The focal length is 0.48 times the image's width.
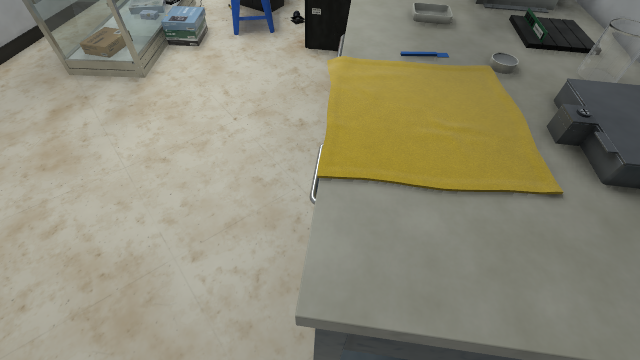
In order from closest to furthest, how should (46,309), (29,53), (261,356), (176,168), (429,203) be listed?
(429,203) < (261,356) < (46,309) < (176,168) < (29,53)

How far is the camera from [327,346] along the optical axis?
417mm

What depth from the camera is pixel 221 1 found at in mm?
2854

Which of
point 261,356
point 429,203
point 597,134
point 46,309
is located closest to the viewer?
point 429,203

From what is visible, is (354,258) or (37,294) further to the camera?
(37,294)

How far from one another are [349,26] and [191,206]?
3.354 feet

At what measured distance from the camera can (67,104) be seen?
1.823 meters

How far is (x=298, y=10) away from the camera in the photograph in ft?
9.107

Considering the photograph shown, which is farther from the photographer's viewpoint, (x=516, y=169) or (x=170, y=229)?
(x=170, y=229)

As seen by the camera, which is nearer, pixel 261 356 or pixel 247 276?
pixel 261 356

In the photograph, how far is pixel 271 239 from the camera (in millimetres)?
1290

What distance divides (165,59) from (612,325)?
98.45 inches

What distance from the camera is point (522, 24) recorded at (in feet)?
2.437

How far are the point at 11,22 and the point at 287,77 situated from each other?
188.8 centimetres

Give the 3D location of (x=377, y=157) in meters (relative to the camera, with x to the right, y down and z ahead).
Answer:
(0.082, -0.032, 0.451)

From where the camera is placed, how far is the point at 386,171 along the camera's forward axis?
17.06 inches

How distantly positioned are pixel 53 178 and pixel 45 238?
34.2 centimetres

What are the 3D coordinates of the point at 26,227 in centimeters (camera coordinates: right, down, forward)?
(-120.0, 19.4, 129.3)

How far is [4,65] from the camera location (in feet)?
6.787

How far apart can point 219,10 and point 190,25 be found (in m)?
0.652

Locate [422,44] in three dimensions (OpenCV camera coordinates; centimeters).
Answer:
(22.2, -29.4, 68.6)

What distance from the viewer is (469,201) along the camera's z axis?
0.409 meters

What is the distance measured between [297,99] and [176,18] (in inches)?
44.44
